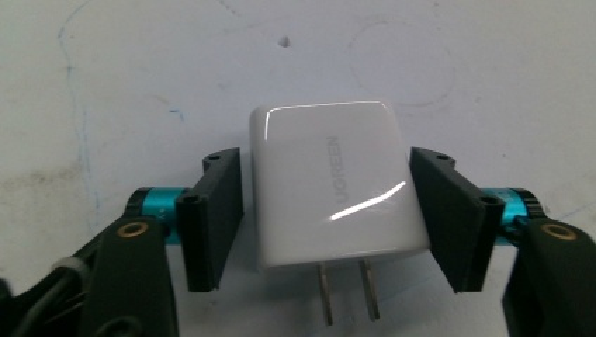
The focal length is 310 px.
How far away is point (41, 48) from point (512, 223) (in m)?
0.185

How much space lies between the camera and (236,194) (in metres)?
0.089

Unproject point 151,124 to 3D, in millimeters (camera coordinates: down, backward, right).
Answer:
(-17, -120, -58)

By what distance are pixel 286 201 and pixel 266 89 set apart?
0.066 m

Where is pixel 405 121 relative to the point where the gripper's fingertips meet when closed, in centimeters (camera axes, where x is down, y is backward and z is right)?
(-2.7, -1.3, 3.5)

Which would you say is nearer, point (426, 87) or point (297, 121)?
point (297, 121)

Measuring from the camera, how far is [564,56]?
0.147m

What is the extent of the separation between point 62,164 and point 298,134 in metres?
0.089

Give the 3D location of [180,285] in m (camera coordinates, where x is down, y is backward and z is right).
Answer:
(0.037, -0.095, -0.037)

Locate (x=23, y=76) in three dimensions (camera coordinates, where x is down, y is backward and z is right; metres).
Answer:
(-0.038, -0.125, -0.114)

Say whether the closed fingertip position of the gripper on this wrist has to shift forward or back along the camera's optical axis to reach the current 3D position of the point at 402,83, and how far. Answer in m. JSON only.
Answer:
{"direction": "forward", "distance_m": 0.021}

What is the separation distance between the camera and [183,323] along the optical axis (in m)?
0.092

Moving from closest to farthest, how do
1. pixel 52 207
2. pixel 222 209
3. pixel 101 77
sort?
pixel 222 209 < pixel 52 207 < pixel 101 77

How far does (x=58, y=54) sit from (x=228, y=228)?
119mm

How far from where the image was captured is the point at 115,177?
0.360 feet

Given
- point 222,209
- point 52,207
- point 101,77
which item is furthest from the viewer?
point 101,77

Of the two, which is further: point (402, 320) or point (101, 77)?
point (101, 77)

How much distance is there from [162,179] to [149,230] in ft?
0.170

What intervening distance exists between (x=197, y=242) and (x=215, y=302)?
3.8 centimetres

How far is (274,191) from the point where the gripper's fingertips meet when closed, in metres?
0.036

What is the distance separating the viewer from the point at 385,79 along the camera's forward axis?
13.5cm

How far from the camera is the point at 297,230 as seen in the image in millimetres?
78

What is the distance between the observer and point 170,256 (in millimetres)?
90

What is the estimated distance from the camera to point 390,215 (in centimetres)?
8.1

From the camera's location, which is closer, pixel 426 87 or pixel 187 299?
pixel 187 299

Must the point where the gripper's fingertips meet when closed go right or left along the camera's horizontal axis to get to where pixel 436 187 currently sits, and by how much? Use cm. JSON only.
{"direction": "right", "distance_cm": 2.6}

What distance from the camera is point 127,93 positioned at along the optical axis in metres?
0.125
